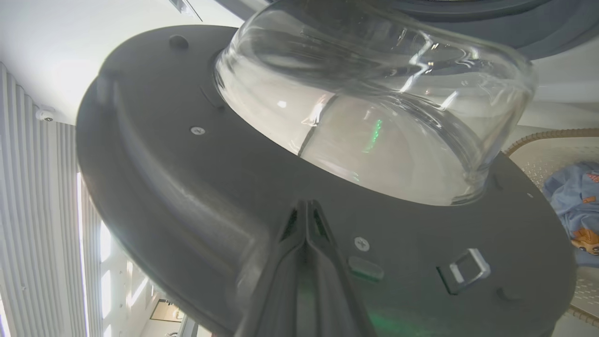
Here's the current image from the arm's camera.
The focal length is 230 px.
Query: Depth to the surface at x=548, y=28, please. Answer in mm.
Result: 220 millimetres.
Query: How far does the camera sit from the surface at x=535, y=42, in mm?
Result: 229 millimetres.
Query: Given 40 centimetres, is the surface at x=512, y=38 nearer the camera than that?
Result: Yes.
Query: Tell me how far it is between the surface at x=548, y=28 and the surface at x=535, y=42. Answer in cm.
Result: 1.6 centimetres.
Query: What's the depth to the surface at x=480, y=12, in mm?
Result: 246 millimetres.
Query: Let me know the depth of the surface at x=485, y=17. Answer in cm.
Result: 24.7 centimetres.
